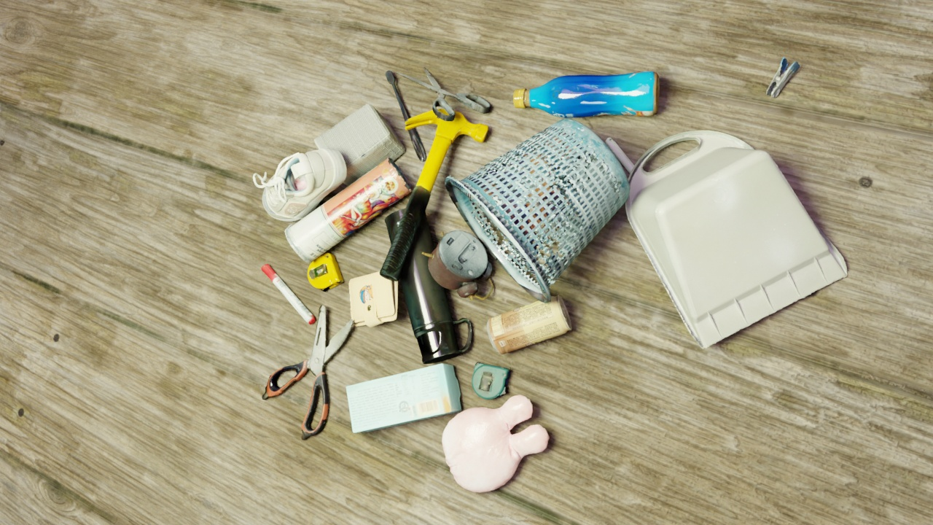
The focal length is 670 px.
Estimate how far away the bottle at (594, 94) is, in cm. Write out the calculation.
Edge pixels: (513, 97), (658, 93)
Real size across the view ≈ 22.1 cm
Size in the image = √((658 - 513)² + (97 - 93)²) = 145 px
Distance = focal length × real size / size in the image = 670 × 22.1 / 145 = 102.1 cm
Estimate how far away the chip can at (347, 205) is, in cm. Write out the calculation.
Edge pixels: (293, 249), (402, 174)
Real size across the view ≈ 22.2 cm
Size in the image = √((402 - 293)² + (249 - 174)²) = 132 px
Distance = focal length × real size / size in the image = 670 × 22.2 / 132 = 112.7 cm
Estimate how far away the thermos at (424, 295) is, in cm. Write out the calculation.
Edge pixels: (402, 209), (449, 358)
Real size across the view ≈ 24.8 cm
Size in the image = √((449 - 402)² + (358 - 209)²) = 156 px
Distance = focal length × real size / size in the image = 670 × 24.8 / 156 = 106.5 cm
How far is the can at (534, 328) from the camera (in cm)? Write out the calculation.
Edge pixels: (489, 338), (568, 311)
Real size across the view ≈ 12.4 cm
Size in the image = √((568 - 489)² + (338 - 311)²) = 83 px
Distance = focal length × real size / size in the image = 670 × 12.4 / 83 = 100.1 cm
